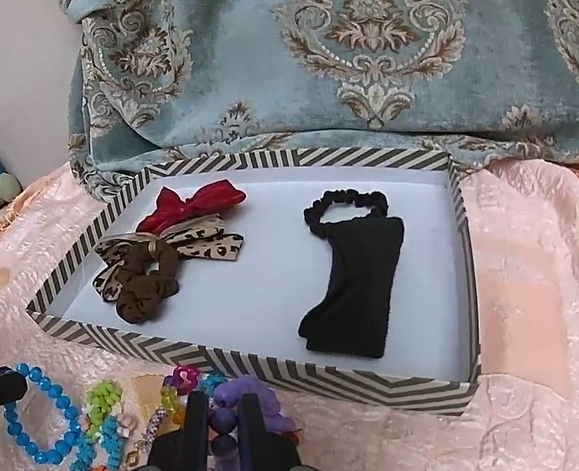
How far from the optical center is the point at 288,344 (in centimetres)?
22.6

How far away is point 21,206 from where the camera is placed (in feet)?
1.904

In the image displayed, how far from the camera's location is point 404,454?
0.156 metres

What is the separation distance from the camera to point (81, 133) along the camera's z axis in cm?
50.9

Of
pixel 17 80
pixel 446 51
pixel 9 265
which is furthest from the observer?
pixel 17 80

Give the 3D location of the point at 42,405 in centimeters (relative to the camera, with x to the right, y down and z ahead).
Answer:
(-18.1, 12.1, 20.8)

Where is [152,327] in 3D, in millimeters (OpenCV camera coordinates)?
(-101, 68, 256)

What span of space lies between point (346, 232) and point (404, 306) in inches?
2.49

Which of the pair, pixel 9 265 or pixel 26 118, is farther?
pixel 26 118

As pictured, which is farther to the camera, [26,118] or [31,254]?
[26,118]

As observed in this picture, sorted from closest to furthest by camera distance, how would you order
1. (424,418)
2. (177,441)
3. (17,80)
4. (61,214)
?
(177,441) → (424,418) → (61,214) → (17,80)

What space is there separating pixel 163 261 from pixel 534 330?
282 mm

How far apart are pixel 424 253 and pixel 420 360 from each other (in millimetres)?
93

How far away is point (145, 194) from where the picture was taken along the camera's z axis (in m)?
0.406

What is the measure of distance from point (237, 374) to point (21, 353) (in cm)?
21.6

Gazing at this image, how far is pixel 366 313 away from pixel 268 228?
0.148 m

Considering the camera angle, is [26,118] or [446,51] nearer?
[446,51]

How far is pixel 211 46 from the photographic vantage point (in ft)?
1.414

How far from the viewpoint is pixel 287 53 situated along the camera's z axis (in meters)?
0.403

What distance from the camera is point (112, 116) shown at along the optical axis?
48.4 centimetres

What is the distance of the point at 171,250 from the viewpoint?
0.295 meters

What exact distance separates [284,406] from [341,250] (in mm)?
109

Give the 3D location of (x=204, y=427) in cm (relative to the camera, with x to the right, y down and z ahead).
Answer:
(-2.2, 5.1, 8.8)
